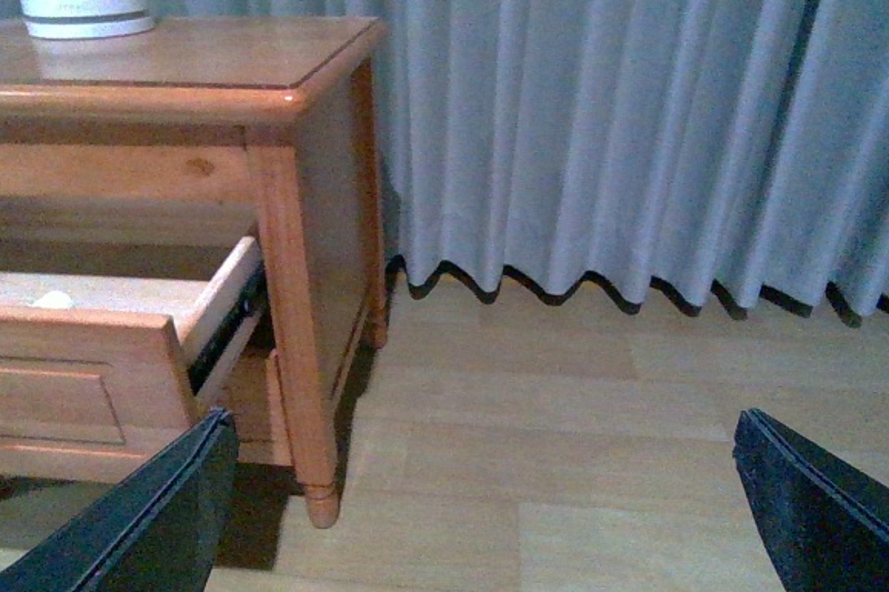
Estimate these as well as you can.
> Say whether the arm needs to shift left or right to align with the drawer at [91, 340].
left
> Please estimate how far the drawer at [91, 340] lies ahead of the gripper tips along its pointing axis. Use m.
around 0.231 m
